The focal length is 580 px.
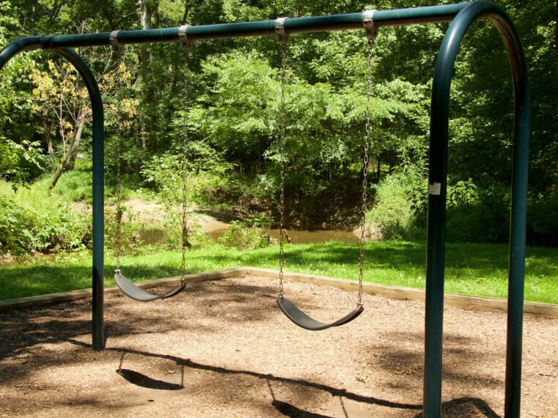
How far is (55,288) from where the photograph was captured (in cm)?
581

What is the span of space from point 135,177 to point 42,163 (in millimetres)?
3572

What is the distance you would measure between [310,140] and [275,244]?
570 centimetres

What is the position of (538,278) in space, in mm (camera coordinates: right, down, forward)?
(2860, 768, 6474)

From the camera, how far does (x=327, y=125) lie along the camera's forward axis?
16.6 metres

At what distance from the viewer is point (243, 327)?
482cm

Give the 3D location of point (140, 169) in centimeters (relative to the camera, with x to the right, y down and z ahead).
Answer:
(-546, -156, 2297)

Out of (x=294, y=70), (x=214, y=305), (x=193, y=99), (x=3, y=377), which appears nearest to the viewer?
(x=3, y=377)

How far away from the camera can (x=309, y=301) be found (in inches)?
224

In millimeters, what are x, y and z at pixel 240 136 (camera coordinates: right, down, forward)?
(-1128, -2101, 16948)

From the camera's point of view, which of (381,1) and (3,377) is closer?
(3,377)

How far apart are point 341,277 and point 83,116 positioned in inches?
455

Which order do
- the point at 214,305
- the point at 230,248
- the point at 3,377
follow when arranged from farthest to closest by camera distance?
the point at 230,248 → the point at 214,305 → the point at 3,377

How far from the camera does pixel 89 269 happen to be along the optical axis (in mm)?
6937

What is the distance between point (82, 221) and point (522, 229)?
829cm

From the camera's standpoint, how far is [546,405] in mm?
3234

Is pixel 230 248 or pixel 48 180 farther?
pixel 48 180

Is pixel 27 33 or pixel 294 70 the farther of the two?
pixel 27 33

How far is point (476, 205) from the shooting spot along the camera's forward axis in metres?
11.3

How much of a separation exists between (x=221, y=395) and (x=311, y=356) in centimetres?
93

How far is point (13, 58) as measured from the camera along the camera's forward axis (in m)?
7.78

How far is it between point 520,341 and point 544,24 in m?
8.95

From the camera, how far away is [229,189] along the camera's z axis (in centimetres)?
1690
